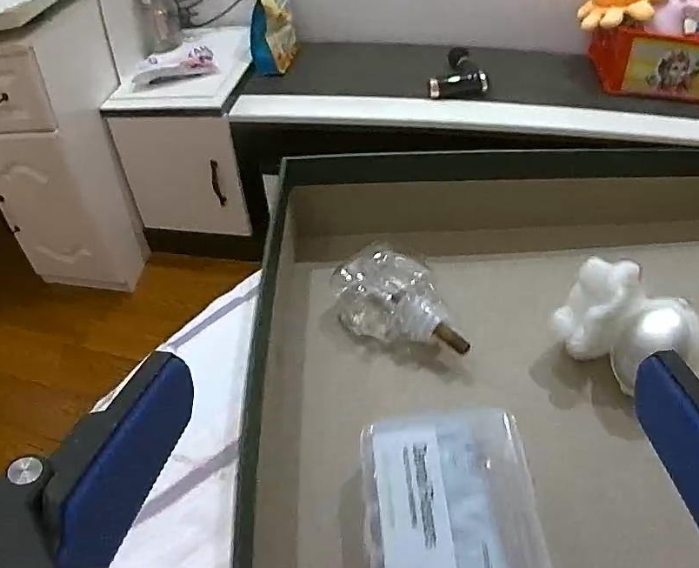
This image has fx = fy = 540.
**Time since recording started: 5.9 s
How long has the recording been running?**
The recording has been running for 5.9 s.

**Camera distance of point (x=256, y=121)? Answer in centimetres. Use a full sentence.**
The estimated depth of point (x=256, y=121) from the camera is 103 cm.

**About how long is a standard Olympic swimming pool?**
50 metres

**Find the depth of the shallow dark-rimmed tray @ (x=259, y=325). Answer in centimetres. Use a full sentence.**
The camera is separated from the shallow dark-rimmed tray @ (x=259, y=325) by 21 cm.

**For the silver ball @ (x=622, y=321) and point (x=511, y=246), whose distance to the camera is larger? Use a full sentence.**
When the silver ball @ (x=622, y=321) and point (x=511, y=246) are compared by camera distance, the farther is point (x=511, y=246).

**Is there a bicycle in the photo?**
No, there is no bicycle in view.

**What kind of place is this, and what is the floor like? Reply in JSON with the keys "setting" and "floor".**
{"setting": "indoor room in a home", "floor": "brown wood-look flooring"}

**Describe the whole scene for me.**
A gripper with blue pads reaches over an open box with a dark rim and a beige inside. The box holds a clear, bumpy bottle-like object with a brown tip, a white figure with a shiny round ball, and a clear plastic package with a printed label. Behind it are white cabinets, a dark counter and a red box with plush toys on top.

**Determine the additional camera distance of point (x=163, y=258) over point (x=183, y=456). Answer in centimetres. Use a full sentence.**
Along the viewing axis, point (x=163, y=258) lies beyond point (x=183, y=456) by 111 cm.

